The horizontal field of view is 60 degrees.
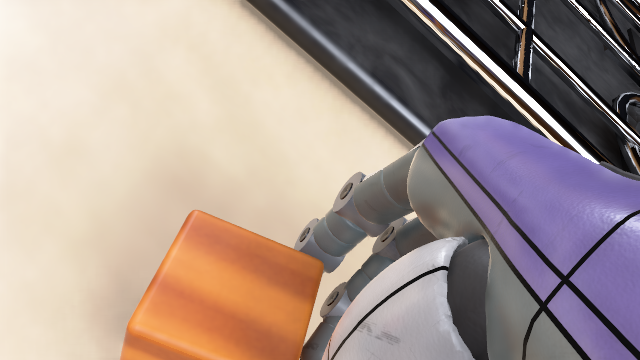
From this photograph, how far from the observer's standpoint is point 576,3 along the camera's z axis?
0.72 m

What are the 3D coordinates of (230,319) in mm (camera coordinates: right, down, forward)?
(-25, 40, 157)

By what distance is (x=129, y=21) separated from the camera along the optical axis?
12.48 inches

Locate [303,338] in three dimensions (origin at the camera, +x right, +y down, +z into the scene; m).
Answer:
(-0.005, 0.046, 0.163)

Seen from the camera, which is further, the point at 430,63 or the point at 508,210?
the point at 430,63

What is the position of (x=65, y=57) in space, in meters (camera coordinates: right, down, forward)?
(-0.127, -0.061, 0.278)

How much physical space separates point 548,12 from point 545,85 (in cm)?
20.7

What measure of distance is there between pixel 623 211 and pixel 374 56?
0.35 m

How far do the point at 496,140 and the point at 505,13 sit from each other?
18.64 inches

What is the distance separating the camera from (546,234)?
0.07m

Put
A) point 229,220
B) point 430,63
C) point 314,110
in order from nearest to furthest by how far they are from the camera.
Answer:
point 229,220 < point 314,110 < point 430,63

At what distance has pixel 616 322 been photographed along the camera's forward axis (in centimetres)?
6.1

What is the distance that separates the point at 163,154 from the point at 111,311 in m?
0.09

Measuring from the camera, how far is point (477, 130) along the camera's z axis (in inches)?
4.66

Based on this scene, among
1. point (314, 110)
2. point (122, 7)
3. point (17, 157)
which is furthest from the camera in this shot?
point (314, 110)

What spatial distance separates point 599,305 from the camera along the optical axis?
2.48 inches

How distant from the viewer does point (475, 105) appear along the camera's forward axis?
46.9 cm

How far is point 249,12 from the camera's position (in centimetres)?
39.0

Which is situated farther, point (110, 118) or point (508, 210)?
point (110, 118)

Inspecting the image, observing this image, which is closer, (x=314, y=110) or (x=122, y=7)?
(x=122, y=7)

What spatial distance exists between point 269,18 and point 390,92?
0.329 ft

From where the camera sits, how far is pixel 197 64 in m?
0.33

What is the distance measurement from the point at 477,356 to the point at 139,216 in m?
0.20
